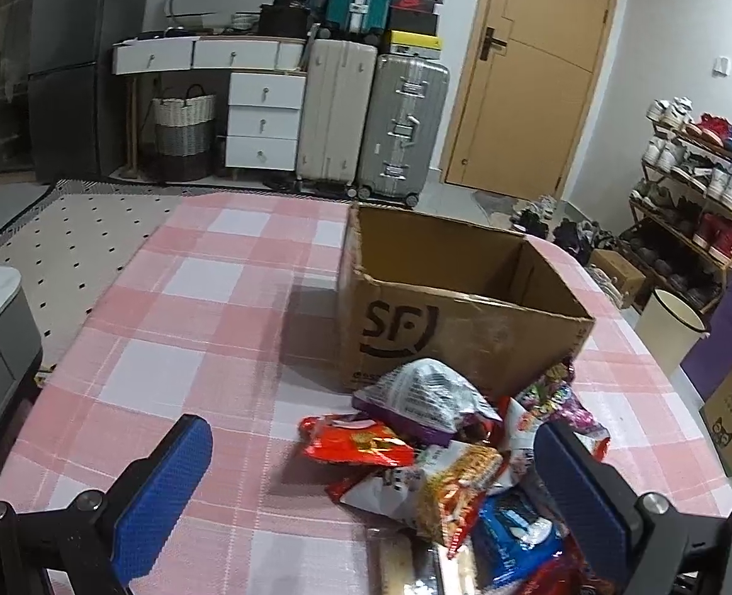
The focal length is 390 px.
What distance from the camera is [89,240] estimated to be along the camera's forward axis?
1211 millimetres

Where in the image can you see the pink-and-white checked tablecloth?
[208, 354]

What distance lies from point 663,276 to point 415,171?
1265 mm

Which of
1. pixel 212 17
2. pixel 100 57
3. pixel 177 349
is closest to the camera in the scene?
pixel 177 349

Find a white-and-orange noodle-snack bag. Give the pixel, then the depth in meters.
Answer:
[447, 492], 0.185 meters

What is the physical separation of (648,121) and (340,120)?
1.779m

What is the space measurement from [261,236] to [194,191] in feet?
4.613

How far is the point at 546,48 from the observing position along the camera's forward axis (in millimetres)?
1884

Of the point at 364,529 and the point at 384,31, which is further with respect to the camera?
the point at 384,31

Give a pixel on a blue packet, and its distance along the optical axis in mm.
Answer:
[516,533], 195 mm

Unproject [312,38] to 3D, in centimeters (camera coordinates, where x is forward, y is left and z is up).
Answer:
(145.4, 24.4, 116.5)

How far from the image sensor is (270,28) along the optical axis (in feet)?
4.651

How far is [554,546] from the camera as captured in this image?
0.192 meters

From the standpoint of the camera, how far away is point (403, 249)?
403 millimetres

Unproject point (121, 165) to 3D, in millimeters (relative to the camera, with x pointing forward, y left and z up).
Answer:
(1788, 1381, 750)

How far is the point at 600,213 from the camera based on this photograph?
7.095 ft

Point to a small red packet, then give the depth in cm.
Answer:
[355,448], 21.1 cm

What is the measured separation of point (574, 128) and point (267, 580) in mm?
2852

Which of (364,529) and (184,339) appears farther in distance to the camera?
(184,339)

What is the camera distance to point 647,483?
0.849 ft

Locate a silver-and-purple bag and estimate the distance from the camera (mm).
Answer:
(422,398), 232 mm

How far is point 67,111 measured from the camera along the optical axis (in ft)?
4.496
